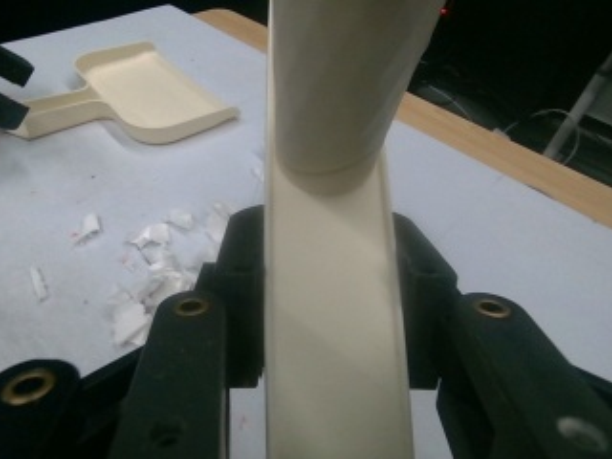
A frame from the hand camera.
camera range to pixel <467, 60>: 179.5 cm
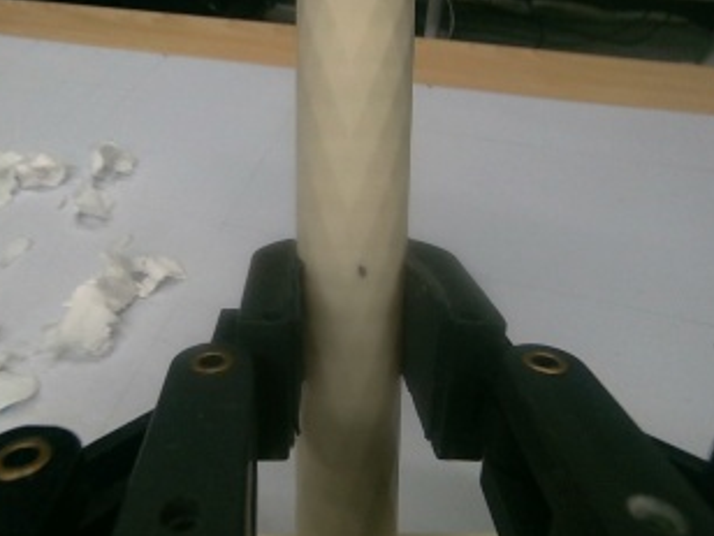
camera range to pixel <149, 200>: 27.0 cm
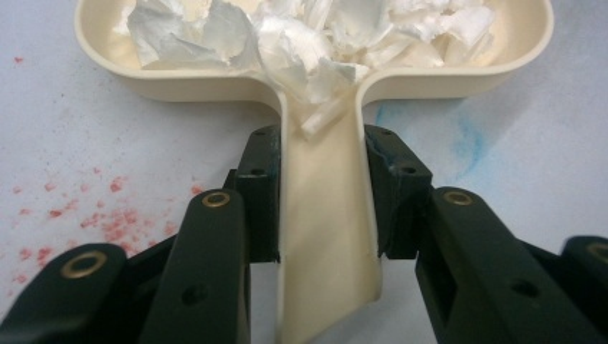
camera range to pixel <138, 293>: 6.2 cm
